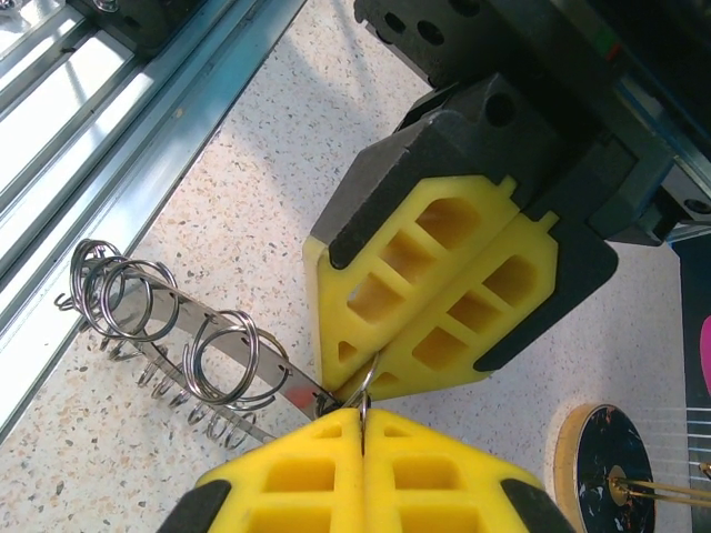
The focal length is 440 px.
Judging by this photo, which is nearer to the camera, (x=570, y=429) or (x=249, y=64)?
(x=249, y=64)

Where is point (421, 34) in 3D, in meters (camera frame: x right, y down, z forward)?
(0.014, -0.050, 0.091)

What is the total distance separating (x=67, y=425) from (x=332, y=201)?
185 millimetres

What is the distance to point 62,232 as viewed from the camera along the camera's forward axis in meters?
0.224

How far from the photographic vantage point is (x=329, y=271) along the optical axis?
91 mm

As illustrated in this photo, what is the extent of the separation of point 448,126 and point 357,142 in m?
0.289

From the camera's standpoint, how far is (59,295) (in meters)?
0.214

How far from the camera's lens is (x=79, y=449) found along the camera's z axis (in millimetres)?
205

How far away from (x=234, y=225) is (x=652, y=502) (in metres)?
0.507

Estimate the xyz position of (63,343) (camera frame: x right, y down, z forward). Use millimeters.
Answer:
(-145, 36, 212)

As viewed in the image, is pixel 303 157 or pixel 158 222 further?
pixel 303 157

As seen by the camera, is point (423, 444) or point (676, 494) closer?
point (423, 444)

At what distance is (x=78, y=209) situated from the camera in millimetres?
230

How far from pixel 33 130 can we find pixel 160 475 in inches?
7.53

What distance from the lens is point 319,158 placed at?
330mm

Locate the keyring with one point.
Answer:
[254, 358]

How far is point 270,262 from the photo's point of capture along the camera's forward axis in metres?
0.286

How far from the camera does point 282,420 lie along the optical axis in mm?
267
